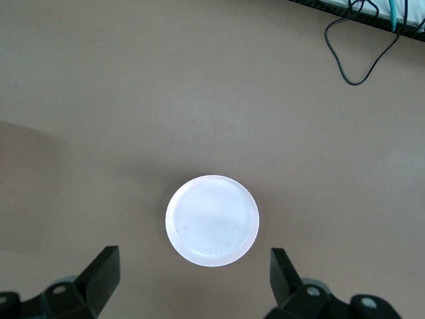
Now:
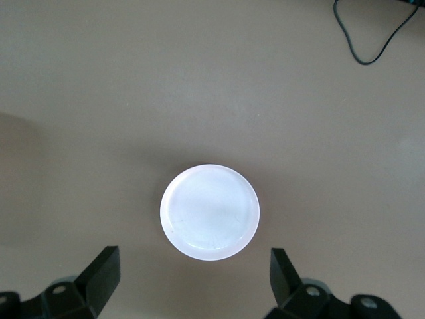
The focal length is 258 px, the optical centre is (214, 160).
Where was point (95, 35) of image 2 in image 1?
[109, 56]
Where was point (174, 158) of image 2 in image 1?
[179, 169]
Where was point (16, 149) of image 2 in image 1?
[31, 159]
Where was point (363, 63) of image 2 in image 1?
[352, 83]
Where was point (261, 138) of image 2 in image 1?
[261, 151]
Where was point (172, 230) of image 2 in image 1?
[176, 238]
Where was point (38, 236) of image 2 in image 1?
[47, 243]
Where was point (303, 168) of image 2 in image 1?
[300, 179]
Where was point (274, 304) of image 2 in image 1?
on the gripper
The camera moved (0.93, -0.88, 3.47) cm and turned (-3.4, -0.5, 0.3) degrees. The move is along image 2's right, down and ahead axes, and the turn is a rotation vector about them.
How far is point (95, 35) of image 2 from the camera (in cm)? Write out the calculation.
In image 1: (109, 56)
Lens distortion: small
With the camera's turn undone = (109, 56) rotated by (3.4, 0.5, -0.3) degrees = (108, 39)
Disparity in x = 108 − 95 = 13 px
Pixels from centre = 108 − 214 = -106 px
Depth = (focal length × move right − pixels from centre × move ahead) ÷ disparity = (258 × 0.93 − (-106) × 3.47) ÷ 13 = (239.94 − (-367.82)) ÷ 13 = 607.76 ÷ 13 = 46.8 cm
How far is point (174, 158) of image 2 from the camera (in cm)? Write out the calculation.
In image 1: (179, 169)
Lens distortion: small
With the camera's turn undone = (179, 169) rotated by (3.4, 0.5, -0.3) degrees = (181, 154)
Disparity in x = 181 − 174 = 7 px, too small to triangulate
Depth by eye ≈ 48.4 cm
